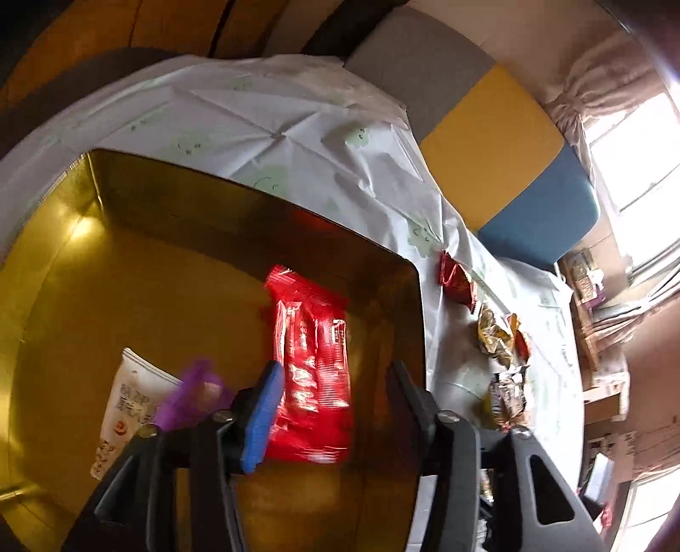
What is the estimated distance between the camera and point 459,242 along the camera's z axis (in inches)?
13.41

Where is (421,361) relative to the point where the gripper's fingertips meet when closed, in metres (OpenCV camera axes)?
(0.057, 0.006, 0.027)

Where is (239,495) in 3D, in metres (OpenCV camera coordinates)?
(-0.058, 0.123, 0.119)

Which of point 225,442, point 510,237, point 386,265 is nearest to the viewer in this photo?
point 225,442

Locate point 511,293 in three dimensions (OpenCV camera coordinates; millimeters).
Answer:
(320, -6, 393)

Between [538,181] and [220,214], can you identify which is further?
[538,181]

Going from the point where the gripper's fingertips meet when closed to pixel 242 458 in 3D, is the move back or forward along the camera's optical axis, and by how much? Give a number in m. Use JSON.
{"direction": "back", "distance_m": 0.068}

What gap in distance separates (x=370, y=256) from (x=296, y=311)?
6.9 cm

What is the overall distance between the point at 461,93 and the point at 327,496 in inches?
38.55

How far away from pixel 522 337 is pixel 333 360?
0.354 meters

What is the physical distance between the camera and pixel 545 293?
74.6 centimetres

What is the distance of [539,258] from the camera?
82.1 centimetres

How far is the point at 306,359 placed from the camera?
0.499 ft

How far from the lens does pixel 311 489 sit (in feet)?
0.461

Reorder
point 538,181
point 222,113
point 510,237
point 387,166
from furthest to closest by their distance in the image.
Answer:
point 510,237, point 538,181, point 387,166, point 222,113

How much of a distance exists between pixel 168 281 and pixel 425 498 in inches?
10.67

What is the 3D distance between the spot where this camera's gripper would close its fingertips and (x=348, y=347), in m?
0.066

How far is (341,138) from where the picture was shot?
0.974 ft

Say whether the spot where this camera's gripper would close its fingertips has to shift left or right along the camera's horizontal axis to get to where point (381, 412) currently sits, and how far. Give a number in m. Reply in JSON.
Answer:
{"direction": "right", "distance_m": 0.035}

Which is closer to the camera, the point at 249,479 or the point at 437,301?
the point at 249,479

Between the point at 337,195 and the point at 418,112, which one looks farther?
the point at 418,112

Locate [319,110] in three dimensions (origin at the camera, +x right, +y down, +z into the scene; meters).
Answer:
(-0.020, -0.270, 0.309)

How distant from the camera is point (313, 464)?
149mm

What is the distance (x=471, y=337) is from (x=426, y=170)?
30.4cm

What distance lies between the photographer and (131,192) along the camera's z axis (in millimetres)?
142

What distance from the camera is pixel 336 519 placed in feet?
0.447

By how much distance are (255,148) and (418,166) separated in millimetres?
278
